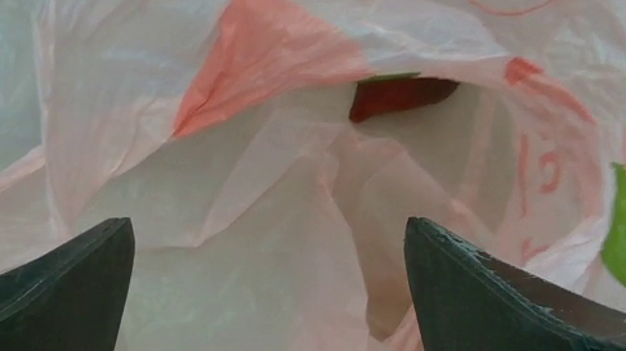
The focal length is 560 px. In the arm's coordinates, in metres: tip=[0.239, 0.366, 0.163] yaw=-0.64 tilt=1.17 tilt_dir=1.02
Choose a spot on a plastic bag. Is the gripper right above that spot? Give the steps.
Plastic bag: pixel (625, 16)
Spot straight below the gripper: (320, 279)
Gap right in the picture ≈ 0.116 m
Gap up in the picture ≈ 0.075 m
Picture right, in the arm's axes = (cos(yaw), sin(yaw)) = (cos(-0.64), sin(-0.64)) = (0.802, -0.597)
Picture up, in the arm's axes = (-sin(yaw), cos(yaw)) = (0.597, 0.802)
Move = gap right · picture right + gap up · picture up = 0.116 · (0.802, -0.597) + 0.075 · (0.597, 0.802) = (0.138, -0.009) m
Goal = tip + move = (0.239, 0.366) + (0.138, -0.009) = (0.377, 0.357) m
Length of the move = √(0.138² + (-0.009)²) = 0.138 m
Lined up (within 0.02 m)? 0.138 ≥ 0.02, so no
